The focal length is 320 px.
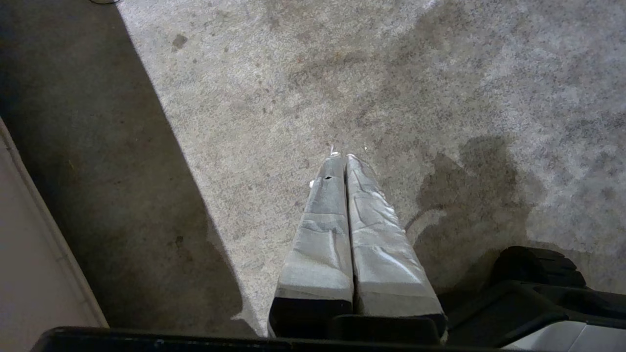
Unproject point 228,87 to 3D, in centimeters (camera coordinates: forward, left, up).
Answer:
(50.4, 13.6, 14.9)

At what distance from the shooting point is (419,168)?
0.516 metres

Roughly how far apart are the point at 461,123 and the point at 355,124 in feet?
0.555

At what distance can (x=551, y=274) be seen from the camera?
0.418 m

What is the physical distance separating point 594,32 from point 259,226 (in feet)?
1.975

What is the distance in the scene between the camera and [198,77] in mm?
502

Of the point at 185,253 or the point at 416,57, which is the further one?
the point at 185,253

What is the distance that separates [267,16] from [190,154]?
25.2cm

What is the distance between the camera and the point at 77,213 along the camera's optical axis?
0.543m

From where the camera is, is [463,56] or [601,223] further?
[601,223]

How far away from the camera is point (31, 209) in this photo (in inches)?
14.74

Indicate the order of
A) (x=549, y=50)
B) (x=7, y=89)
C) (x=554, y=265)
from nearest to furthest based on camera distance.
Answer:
(x=554, y=265), (x=549, y=50), (x=7, y=89)

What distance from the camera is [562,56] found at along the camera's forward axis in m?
0.481

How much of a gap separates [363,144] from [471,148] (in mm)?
175

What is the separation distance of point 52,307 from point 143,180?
0.759 ft

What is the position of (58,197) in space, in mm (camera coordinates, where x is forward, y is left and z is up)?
(539, 438, -28)

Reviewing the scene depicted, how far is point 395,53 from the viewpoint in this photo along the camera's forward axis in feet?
1.601

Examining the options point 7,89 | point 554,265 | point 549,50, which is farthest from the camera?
point 7,89

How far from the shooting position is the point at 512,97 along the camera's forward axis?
49.4 centimetres

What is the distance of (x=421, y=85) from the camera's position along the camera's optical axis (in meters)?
0.495

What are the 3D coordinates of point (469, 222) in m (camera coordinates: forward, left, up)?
(0.529, -0.263, -0.070)

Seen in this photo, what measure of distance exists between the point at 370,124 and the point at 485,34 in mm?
220
